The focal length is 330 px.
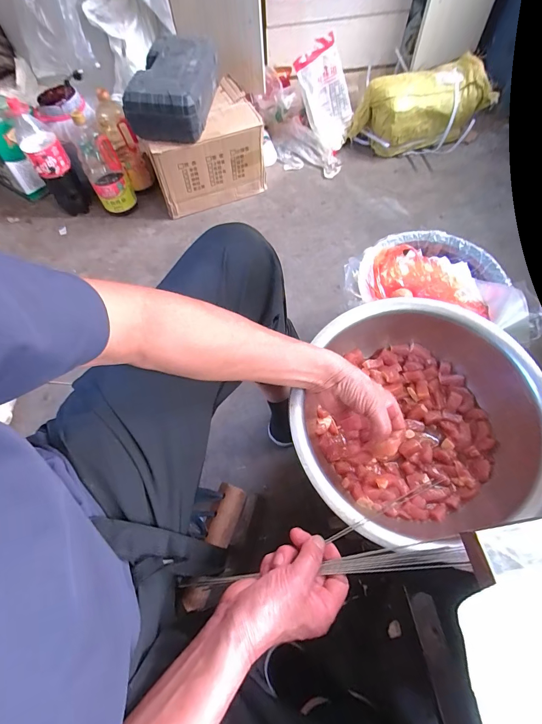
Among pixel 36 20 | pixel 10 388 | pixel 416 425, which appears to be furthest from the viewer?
pixel 36 20

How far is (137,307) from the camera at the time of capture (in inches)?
11.19

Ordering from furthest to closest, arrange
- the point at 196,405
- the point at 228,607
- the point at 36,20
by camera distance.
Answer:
the point at 36,20 → the point at 196,405 → the point at 228,607

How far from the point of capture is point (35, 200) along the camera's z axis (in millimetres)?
1152

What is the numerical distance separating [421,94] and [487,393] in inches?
41.72

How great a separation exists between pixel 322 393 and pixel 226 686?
281mm

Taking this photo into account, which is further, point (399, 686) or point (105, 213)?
point (105, 213)

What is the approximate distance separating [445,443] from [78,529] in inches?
17.66

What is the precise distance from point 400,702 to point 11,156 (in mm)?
1658

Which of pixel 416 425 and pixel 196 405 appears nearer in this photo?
pixel 196 405

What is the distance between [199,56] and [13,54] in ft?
2.357

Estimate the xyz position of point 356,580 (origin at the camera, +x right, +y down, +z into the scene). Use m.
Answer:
(0.161, 0.411, 0.626)

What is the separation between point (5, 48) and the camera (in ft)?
3.518

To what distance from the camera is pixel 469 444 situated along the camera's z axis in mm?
462

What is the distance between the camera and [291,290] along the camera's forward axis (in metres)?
0.966

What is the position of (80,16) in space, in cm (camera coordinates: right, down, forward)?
(-56.7, -103.1, 99.5)

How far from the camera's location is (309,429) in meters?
0.492

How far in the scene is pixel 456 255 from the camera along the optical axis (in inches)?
25.74

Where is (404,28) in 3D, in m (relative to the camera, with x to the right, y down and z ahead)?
(0.431, -1.075, 1.077)

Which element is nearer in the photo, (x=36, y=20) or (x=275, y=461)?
(x=275, y=461)

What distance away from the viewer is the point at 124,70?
44.62 inches

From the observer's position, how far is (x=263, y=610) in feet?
0.929

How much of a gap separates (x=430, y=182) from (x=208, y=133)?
72.3cm
